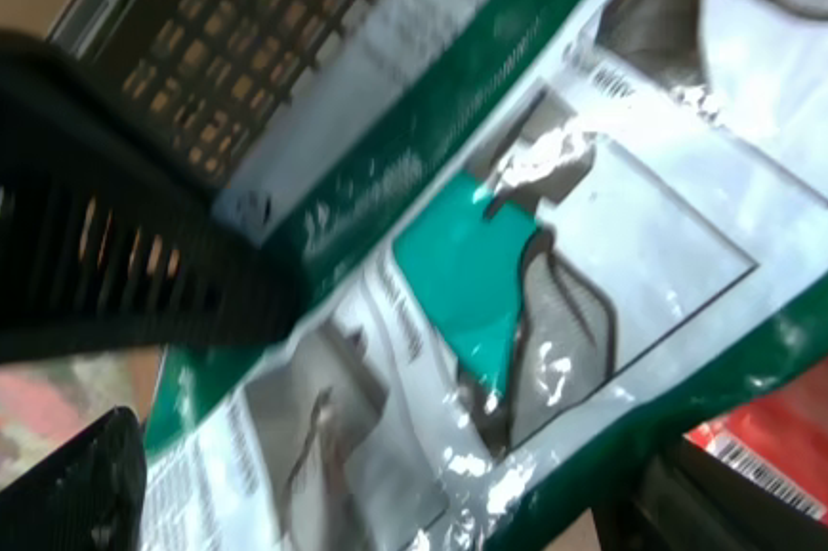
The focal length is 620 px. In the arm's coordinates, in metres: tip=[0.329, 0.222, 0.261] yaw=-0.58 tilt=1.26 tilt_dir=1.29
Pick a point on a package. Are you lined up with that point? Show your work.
Package: pixel (685, 216)
Going straight down, the gripper lands at: (346, 451)
Offset right in the picture ≈ 0.057 m
Offset up in the picture ≈ 0.008 m
Picture right, in the arm's axes = (cos(yaw), sin(yaw)) = (cos(-0.58), sin(-0.58)) = (0.836, -0.548)
Picture up, in the arm's axes = (-sin(yaw), cos(yaw)) = (0.548, 0.836)
Move = offset right × picture right + offset up × picture up = 0.057 × (0.836, -0.548) + 0.008 × (0.548, 0.836) = (0.052, -0.025) m
Goal = tip + move = (0.329, 0.222) + (0.052, -0.025) = (0.381, 0.197) m
Distance to move = √(0.052² + (-0.025)²) = 0.058 m
Lined up (within 0.02 m)? 0.058 ≥ 0.02, so no
